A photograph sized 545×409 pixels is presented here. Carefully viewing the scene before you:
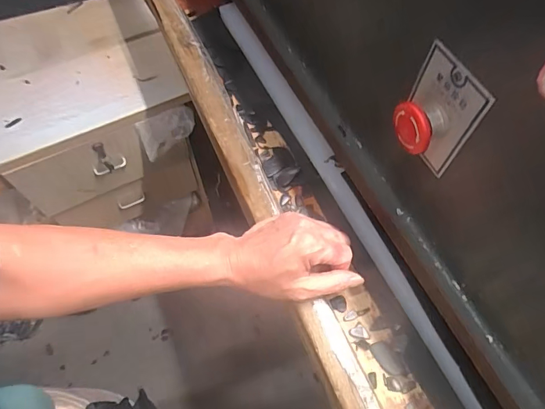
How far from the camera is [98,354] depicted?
129.1 cm

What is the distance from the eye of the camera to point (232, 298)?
1347 millimetres

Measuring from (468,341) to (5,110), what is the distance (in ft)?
2.993

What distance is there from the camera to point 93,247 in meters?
0.372

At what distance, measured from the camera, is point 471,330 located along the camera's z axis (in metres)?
0.350

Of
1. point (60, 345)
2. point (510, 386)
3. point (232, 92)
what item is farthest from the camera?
point (60, 345)

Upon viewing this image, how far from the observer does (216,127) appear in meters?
0.516

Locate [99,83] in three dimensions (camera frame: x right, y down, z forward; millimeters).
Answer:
(-363, -253, 868)

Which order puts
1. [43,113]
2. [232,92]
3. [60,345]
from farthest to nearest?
[60,345] > [43,113] > [232,92]

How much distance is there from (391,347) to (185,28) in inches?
19.78

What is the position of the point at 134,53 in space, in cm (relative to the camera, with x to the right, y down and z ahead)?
(-29.5, -32.3, 88.3)

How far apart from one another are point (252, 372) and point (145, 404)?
33.14 inches

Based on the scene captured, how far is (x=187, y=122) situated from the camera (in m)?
0.869

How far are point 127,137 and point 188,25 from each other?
13.04 inches

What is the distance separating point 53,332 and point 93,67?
0.864 m

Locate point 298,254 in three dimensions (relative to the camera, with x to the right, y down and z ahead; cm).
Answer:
(2.4, 4.6, 38.2)

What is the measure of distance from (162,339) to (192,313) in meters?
0.122

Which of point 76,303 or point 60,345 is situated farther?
point 60,345

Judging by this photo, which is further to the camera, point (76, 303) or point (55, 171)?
point (55, 171)

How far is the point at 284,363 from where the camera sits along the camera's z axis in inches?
50.22

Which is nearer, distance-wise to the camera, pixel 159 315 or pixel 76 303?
pixel 76 303

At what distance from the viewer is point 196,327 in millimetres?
1331

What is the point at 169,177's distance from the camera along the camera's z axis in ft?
3.473
